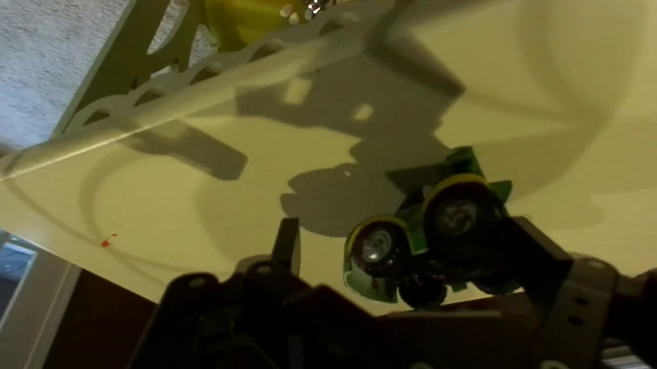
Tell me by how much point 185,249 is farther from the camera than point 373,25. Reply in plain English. From the viewpoint, point 185,249 is farther than point 373,25 by approximately 10.2 centimeters.
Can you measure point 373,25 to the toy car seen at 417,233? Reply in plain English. The actual distance between point 373,25 and the toy car seen at 417,233 is close to 8.2 centimeters.
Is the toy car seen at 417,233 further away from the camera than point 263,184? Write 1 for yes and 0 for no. 0
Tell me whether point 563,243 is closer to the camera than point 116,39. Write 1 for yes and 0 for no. 1
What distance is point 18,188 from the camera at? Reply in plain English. From the lens, point 18,188 is about 18.2 centimeters away.
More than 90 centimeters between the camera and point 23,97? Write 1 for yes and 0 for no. 1
